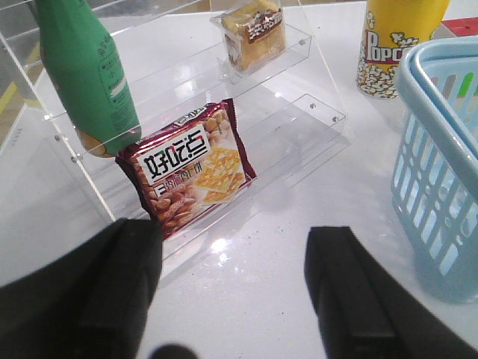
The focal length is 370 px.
Q1. Should I tell a person facing the camera to turn to their right from the maroon-edged cracker packet near (188,168) to find the popcorn cup near (397,25)?
A1. no

Q2. With x set to the popcorn cup near (397,25)'s center column, would img[:, x:] contain the maroon-edged cracker packet near (188,168)'s center?
A2. no

Q3. Using top-left origin pixel coordinates, which of the popcorn cup near (397,25) or the maroon-edged cracker packet near (188,168) has the minimum vertical coordinate?
A3. the popcorn cup

Q4. If this photo were flipped upside down, would the maroon-edged cracker packet near (188,168) appear above the popcorn cup near (397,25)?
A4. yes

